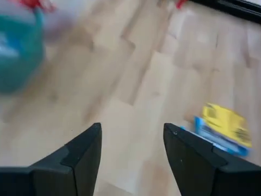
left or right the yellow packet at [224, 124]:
right
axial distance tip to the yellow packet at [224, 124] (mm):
165
